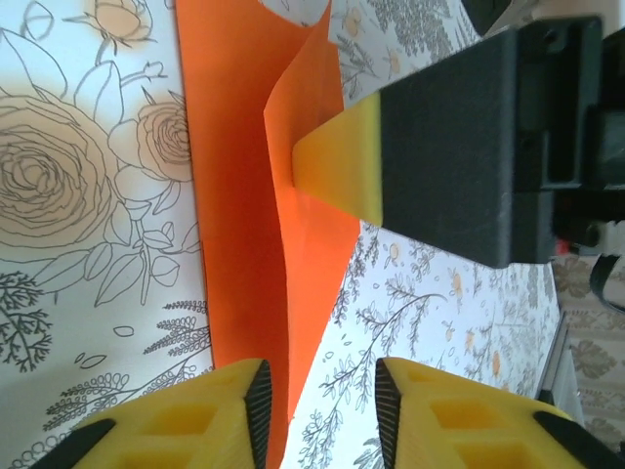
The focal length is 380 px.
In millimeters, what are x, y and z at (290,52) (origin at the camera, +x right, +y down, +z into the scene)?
(-11, -81, 167)

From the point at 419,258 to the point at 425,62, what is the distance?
153mm

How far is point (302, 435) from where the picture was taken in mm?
152

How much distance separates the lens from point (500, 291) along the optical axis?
36.5 cm

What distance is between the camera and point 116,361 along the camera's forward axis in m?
0.103

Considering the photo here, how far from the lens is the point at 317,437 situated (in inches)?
6.23

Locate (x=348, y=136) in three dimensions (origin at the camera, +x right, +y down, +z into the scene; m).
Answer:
(0.009, -0.028, 0.106)

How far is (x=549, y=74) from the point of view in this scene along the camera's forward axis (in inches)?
3.98

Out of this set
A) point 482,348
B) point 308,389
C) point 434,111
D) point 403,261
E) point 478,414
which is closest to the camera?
point 478,414

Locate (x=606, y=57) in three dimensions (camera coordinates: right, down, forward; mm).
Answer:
(77, -47, 99)

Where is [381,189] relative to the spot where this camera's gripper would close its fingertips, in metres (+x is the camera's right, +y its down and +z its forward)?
(0.016, -0.047, 0.009)

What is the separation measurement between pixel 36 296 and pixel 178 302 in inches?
1.47

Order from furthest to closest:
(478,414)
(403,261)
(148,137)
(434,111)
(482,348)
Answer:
(482,348) → (403,261) → (148,137) → (434,111) → (478,414)

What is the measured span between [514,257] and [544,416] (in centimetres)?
5.2

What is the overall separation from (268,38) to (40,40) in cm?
8.5

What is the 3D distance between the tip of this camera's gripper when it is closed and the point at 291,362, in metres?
0.056

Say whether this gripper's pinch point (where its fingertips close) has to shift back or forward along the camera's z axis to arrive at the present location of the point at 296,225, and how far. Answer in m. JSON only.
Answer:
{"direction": "forward", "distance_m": 0.046}

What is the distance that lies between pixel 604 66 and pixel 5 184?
15.4 cm

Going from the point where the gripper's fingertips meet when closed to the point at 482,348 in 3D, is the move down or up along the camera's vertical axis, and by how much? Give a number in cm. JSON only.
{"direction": "down", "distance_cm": 6.0}

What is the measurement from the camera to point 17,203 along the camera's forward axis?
0.296 feet

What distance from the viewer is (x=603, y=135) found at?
9.3 cm

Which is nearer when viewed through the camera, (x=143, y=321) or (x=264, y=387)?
(x=264, y=387)

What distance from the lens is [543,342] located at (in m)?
0.479

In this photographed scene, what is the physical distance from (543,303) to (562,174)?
0.478 meters

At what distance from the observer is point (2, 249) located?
0.286 ft

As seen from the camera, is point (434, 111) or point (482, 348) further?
point (482, 348)

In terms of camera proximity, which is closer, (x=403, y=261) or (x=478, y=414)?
(x=478, y=414)
